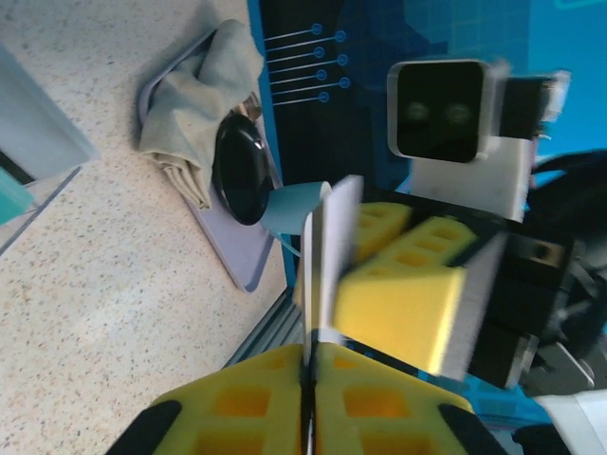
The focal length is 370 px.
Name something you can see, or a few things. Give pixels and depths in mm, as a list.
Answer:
- cloth (194, 105): 366 mm
- card (324, 257): 92 mm

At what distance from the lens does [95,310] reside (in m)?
0.29

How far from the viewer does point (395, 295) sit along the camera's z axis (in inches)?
4.10

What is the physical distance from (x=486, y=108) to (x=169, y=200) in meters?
0.32

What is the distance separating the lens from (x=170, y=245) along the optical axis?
385 millimetres

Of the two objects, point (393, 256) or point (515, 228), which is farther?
point (515, 228)

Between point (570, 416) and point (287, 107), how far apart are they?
588 mm

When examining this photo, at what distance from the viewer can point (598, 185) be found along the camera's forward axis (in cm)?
18.7

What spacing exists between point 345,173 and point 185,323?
40.0cm

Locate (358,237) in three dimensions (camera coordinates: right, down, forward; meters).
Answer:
(0.019, 0.004, 0.130)

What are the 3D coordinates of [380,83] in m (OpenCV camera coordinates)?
(0.130, -0.241, 0.619)

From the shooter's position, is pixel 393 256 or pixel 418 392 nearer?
pixel 418 392

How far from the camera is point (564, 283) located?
0.14 meters

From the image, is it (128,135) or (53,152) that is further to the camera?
(128,135)

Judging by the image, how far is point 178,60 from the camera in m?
0.39

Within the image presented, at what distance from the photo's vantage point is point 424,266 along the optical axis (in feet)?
0.36

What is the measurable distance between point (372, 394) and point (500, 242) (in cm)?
8.5

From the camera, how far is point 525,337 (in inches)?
5.79
